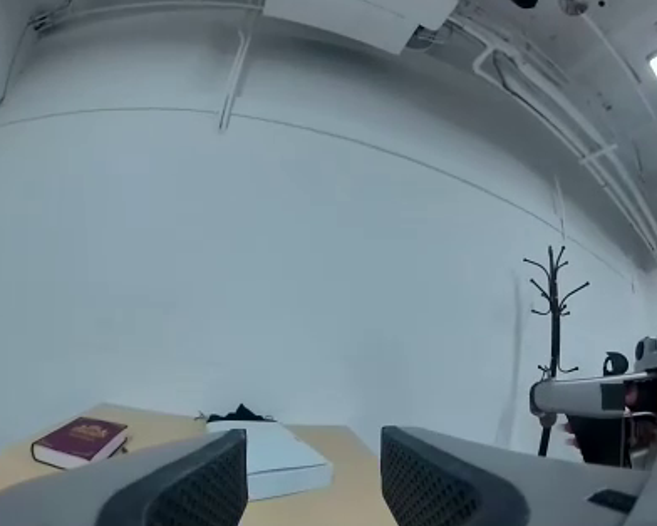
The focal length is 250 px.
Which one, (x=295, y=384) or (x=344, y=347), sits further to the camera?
(x=344, y=347)

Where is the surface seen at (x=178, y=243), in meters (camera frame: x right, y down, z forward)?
(-0.588, -0.092, 0.915)

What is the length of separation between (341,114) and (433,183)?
2.062ft

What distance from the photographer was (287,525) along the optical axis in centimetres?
29.8

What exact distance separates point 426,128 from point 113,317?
76.07 inches

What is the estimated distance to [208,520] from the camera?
0.047 meters

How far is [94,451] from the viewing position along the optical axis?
313 millimetres

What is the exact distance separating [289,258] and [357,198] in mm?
450

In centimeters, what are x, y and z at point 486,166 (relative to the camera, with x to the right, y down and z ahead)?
(109.0, -69.7, 160.8)

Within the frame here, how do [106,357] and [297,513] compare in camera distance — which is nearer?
[297,513]

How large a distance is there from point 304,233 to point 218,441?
1027mm

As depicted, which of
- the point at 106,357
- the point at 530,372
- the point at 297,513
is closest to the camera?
the point at 297,513

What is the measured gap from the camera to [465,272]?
1287mm

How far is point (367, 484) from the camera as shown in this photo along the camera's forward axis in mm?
467

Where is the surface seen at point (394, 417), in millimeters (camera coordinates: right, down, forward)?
(302, 671, 965)

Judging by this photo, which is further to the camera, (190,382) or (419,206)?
(419,206)

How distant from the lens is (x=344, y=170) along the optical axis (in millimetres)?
1228

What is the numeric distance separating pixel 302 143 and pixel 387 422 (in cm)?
135.8

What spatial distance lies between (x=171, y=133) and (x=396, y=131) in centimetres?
118.3

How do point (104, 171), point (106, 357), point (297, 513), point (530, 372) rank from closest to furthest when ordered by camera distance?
point (297, 513), point (106, 357), point (104, 171), point (530, 372)

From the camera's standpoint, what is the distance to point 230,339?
876 millimetres

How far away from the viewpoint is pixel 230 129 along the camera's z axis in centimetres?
112.0

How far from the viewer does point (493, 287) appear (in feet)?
4.362
